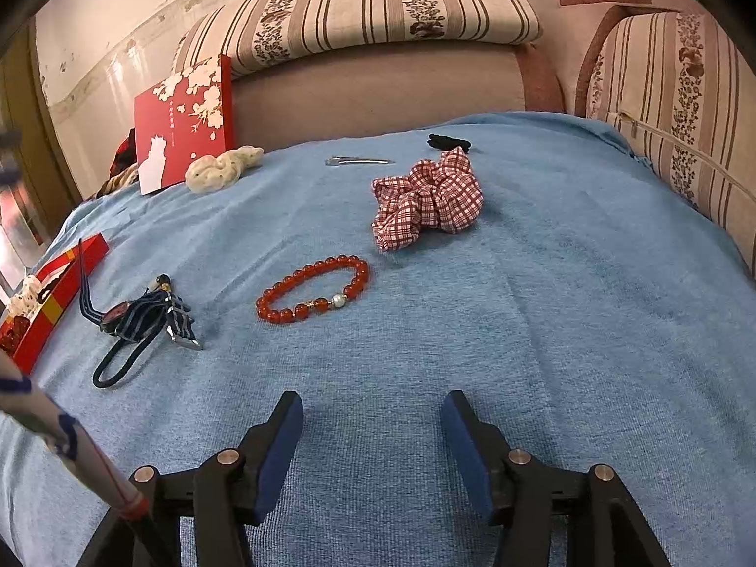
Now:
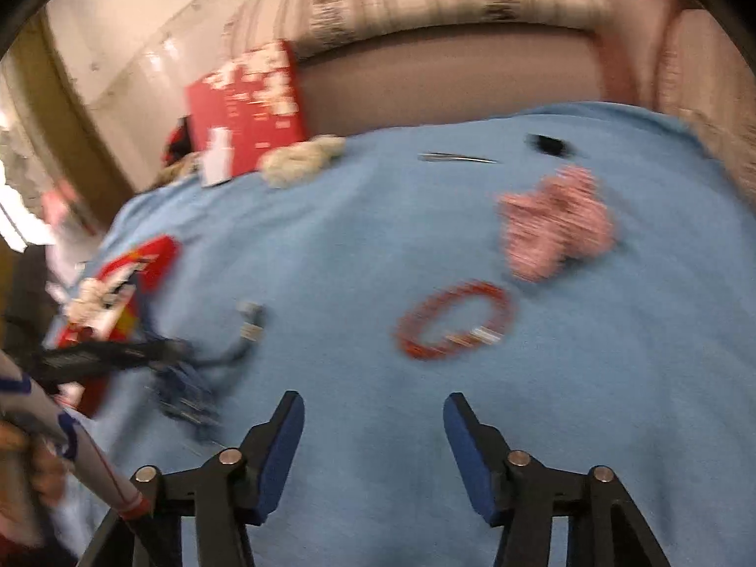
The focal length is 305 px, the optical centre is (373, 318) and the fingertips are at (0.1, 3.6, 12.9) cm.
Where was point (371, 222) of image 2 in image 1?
[266, 216]
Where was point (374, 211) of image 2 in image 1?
[271, 207]
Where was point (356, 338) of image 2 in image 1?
[227, 309]
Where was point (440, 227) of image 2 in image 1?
[324, 216]
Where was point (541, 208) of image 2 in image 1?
[410, 186]
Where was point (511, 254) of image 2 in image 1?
[378, 229]
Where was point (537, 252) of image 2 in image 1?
[398, 222]
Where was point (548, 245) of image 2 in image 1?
[410, 216]
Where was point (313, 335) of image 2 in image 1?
[194, 310]
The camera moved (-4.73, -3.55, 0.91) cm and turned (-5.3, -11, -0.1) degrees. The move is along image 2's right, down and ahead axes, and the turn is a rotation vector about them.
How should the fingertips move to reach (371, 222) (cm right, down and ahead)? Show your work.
Same point in image 1: (266, 216)
Lens distortion: too large to triangulate
Estimated depth ≈ 25.0 cm
Right of the camera ≈ -0.1 cm
Down from the camera ≈ -8.2 cm
Offset = (right, down, depth) − fingertips = (-0.1, -8.2, 25.0) − (0.1, 3.6, 12.9) = (-0.2, -11.8, 12.1) cm
Would the fingertips close on that exact spot? no
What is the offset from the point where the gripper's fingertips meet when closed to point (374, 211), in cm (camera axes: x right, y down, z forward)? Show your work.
Same point in image 1: (271, 207)
Lens distortion: too large to triangulate
Estimated depth ≈ 25.8 cm
Right of the camera ≈ 0.1 cm
Down from the camera ≈ -9.4 cm
Offset = (right, down, depth) − fingertips = (0.1, -9.4, 25.8) − (0.1, 3.6, 12.9) = (0.0, -13.0, 12.9) cm
Would the fingertips close on that exact spot? no
